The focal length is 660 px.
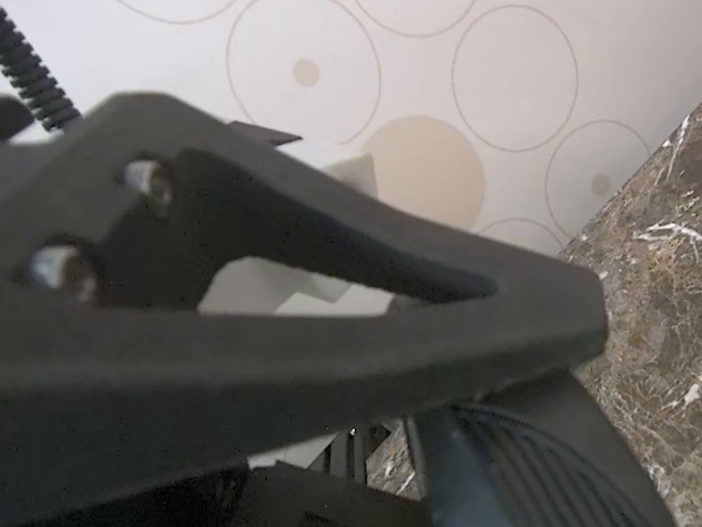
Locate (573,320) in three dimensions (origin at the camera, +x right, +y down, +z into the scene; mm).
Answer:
(29, 7, 85)

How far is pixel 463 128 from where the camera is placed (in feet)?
1.802

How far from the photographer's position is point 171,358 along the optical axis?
3.00 inches

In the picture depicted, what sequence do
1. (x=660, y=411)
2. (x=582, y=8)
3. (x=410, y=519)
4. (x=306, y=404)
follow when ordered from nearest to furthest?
(x=306, y=404) → (x=410, y=519) → (x=660, y=411) → (x=582, y=8)

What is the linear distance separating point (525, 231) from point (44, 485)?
0.528 metres

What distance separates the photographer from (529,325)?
84mm

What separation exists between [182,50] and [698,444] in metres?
0.429

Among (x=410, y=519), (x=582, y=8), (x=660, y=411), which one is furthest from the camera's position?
(x=582, y=8)

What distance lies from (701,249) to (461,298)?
1.037 feet

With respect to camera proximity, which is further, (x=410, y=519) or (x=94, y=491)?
(x=410, y=519)

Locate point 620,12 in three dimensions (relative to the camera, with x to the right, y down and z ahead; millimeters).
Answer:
(216, -192, 520)

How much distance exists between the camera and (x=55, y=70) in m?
0.544

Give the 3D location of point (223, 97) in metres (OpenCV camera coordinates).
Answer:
(-0.079, -0.107, 0.548)

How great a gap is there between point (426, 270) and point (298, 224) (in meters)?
0.021

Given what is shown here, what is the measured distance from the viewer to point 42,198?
9.3cm

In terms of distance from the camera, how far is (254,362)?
3.03 inches

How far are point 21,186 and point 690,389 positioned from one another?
28.5 cm

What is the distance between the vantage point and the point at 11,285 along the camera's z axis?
0.266 feet

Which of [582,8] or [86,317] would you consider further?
[582,8]

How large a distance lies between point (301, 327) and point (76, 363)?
0.069 feet

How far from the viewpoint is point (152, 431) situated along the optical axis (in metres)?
0.077

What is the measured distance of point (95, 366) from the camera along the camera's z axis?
0.245 feet
